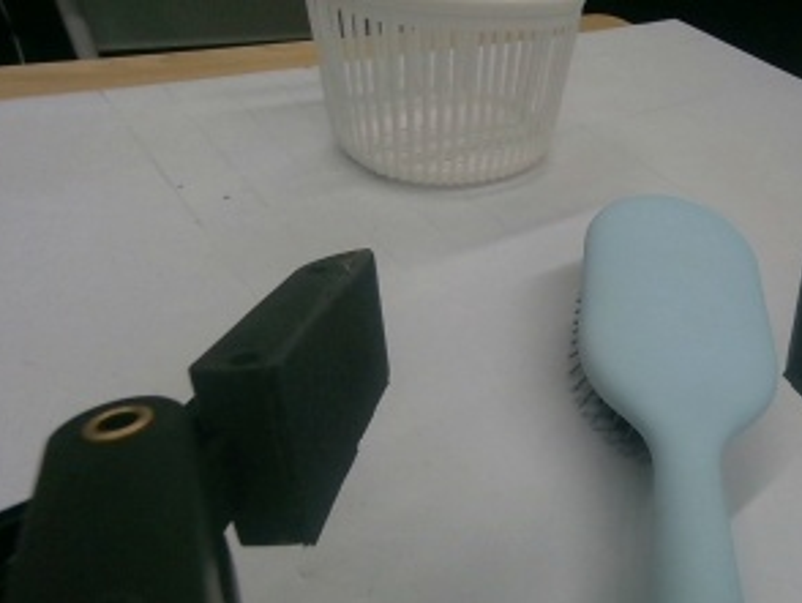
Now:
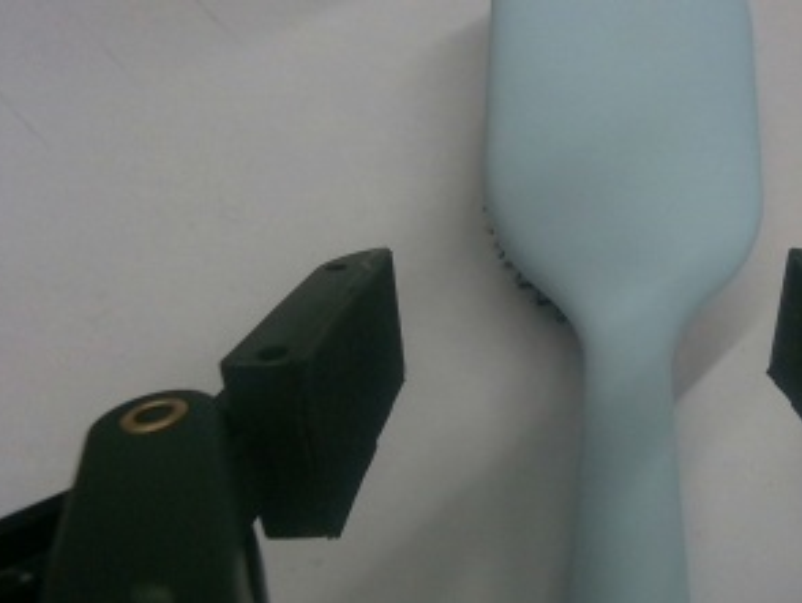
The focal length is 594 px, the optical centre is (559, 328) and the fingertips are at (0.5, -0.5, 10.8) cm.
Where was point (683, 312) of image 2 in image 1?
[725, 429]
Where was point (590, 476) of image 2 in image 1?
[662, 540]
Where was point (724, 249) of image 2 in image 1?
[753, 392]
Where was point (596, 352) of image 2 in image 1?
[663, 449]
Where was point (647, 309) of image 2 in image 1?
[700, 422]
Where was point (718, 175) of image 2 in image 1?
[744, 344]
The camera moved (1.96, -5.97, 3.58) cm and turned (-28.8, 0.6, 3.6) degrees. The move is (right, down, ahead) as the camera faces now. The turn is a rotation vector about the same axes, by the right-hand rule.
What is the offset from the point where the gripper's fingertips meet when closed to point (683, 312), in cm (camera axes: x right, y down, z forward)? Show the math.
In image 1: (725, 429)
Lens distortion: small
Corrected for the turn = (725, 429) rotated by (28.8, -0.6, -3.6) degrees = (722, 111)
Parallax in y = 111 - 312 = -201 px
Pixels from centre = 111 - 328 = -217 px
Depth = (focal length × move down - pixels from centre × move ahead) / parallax = (594 × (-5.97) - (-217) × 3.58) / (-201) = (-3546.18 - (-776.86)) / (-201) = -2769.32 / (-201) = 13.8 cm
Right of the camera = (x - centre x) × depth / focal length = (683 - 559) × 13.8 / 594 = 2.9 cm
Down from the camera = (y - centre y) × depth / focal length = (312 - 328) × 13.8 / 594 = -0.4 cm
From the fingertips = (right, down, depth) - fingertips = (2.9, -0.4, 13.8) - (0.5, -0.5, 10.8) = (2.4, 0.1, 3.0) cm
Is that point where the fingertips would close? no
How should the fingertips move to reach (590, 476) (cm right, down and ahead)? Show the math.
In image 1: (662, 540)
Lens distortion: small
Corrected for the turn = (662, 540) rotated by (28.8, -0.6, -3.6) degrees = (654, 226)
Parallax in y = 226 - 476 = -250 px
Pixels from centre = 226 - 328 = -102 px
Depth = (focal length × move down - pixels from centre × move ahead) / parallax = (594 × (-5.97) - (-102) × 3.58) / (-250) = (-3546.18 - (-365.16)) / (-250) = -3181.02 / (-250) = 12.7 cm
Right of the camera = (x - centre x) × depth / focal length = (590 - 559) × 12.7 / 594 = 0.7 cm
Down from the camera = (y - centre y) × depth / focal length = (476 - 328) × 12.7 / 594 = 3.2 cm
From the fingertips = (right, down, depth) - fingertips = (0.7, 3.2, 12.7) - (0.5, -0.5, 10.8) = (0.2, 3.7, 1.9) cm
Is that point where the fingertips would close? no
